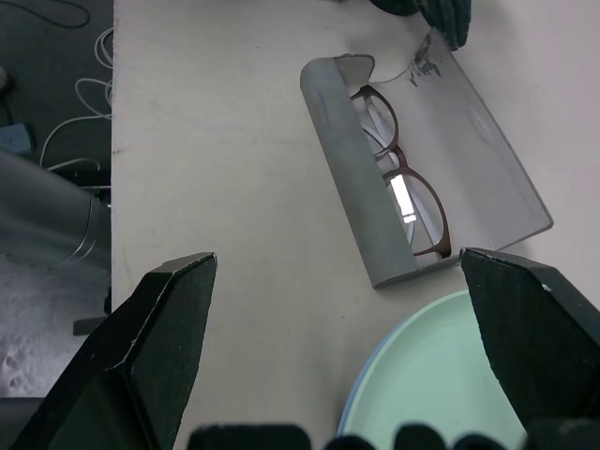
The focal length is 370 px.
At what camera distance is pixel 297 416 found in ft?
0.565

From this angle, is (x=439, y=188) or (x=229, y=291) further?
(x=439, y=188)

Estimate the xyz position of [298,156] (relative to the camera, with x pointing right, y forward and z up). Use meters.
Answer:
(0.002, 0.225, 0.041)

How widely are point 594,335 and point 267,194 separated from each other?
0.551 ft

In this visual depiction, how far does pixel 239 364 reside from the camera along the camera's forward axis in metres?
0.176

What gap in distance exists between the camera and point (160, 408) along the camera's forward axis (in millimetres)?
66

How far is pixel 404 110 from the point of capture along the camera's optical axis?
0.257m

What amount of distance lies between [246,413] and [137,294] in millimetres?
121

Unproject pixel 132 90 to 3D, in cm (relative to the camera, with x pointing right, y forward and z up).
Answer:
(-9.7, 21.9, 8.0)

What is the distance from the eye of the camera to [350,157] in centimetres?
20.9

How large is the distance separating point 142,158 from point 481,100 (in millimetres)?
213

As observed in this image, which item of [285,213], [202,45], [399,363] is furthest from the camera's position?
[202,45]

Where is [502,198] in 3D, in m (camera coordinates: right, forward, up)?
(0.130, 0.231, 0.016)

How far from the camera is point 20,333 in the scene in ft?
2.565

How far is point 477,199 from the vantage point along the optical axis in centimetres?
23.7

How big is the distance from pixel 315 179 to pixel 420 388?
125mm

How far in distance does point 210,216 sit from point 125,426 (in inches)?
5.74

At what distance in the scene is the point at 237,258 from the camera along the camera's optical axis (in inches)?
7.65

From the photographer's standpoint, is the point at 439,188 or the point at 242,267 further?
the point at 439,188

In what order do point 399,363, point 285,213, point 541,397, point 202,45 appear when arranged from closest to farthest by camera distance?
point 541,397 < point 399,363 < point 285,213 < point 202,45

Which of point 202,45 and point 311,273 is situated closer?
point 311,273

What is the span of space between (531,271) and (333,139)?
6.05 inches

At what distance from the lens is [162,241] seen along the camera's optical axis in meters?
0.190
